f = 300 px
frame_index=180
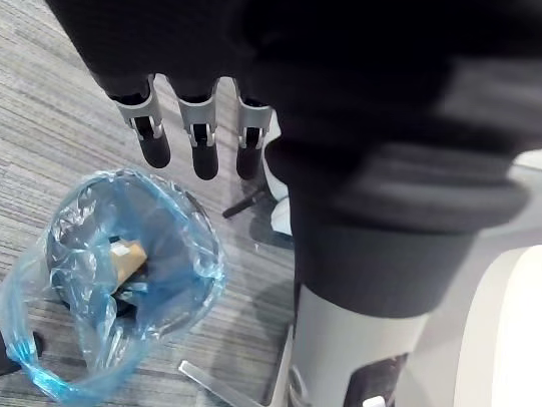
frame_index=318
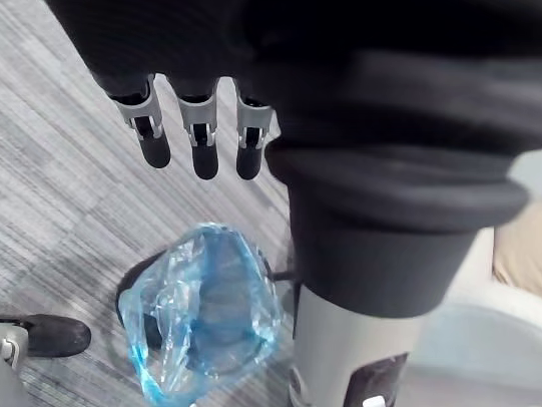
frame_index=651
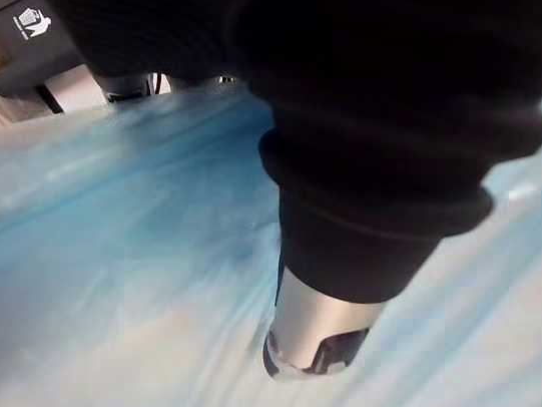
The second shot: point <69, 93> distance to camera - 60 cm
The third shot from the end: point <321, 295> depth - 7 cm
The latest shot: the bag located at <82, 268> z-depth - 12 cm
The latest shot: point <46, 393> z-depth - 12 cm
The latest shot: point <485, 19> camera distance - 4 cm
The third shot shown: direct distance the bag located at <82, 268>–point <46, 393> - 5 cm
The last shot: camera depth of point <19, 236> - 11 cm
